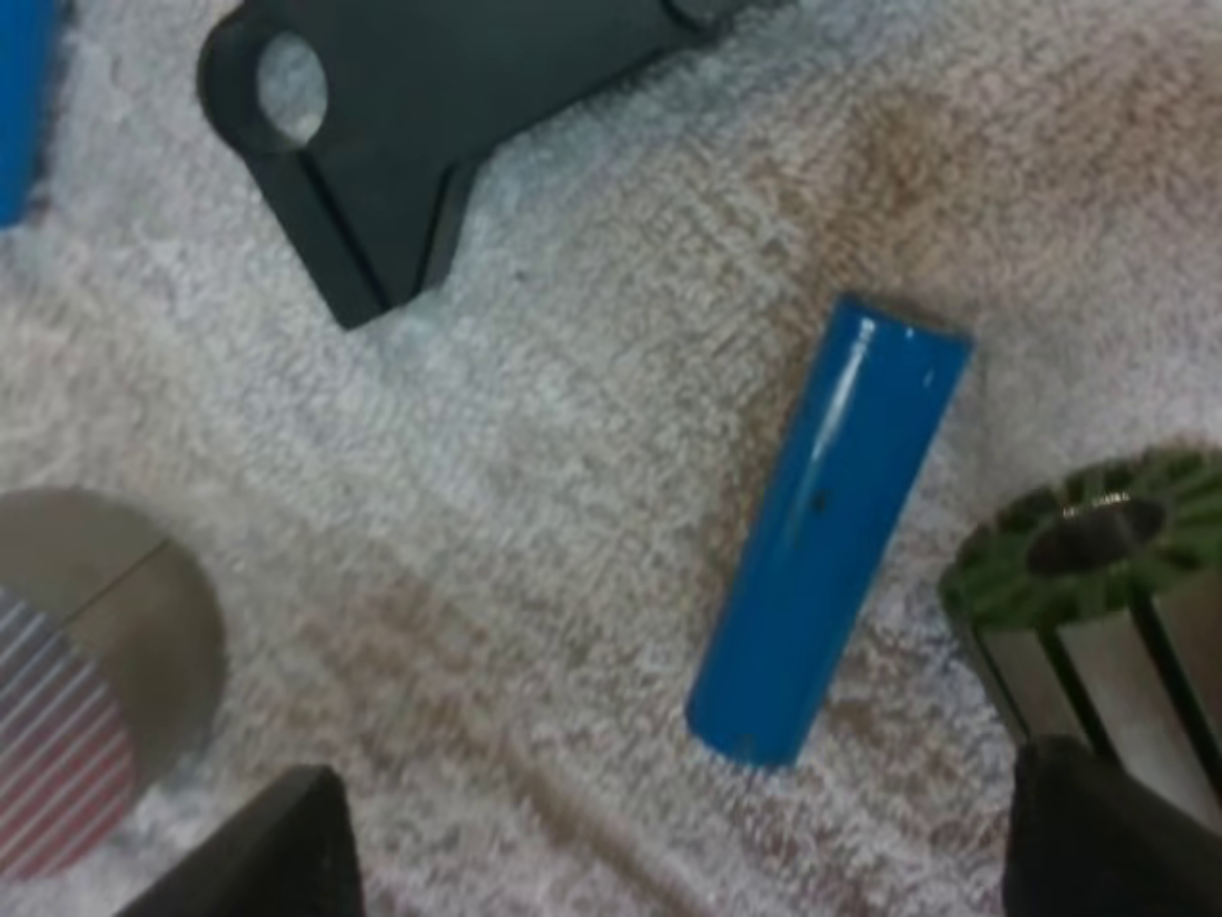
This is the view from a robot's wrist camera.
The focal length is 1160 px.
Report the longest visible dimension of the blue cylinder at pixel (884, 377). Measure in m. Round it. 0.06 m
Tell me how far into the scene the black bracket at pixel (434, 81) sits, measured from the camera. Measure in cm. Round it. 14 cm
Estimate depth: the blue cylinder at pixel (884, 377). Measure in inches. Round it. 6 in
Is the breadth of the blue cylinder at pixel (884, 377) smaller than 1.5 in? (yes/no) Yes
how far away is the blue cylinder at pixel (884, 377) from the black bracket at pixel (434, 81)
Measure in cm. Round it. 7 cm
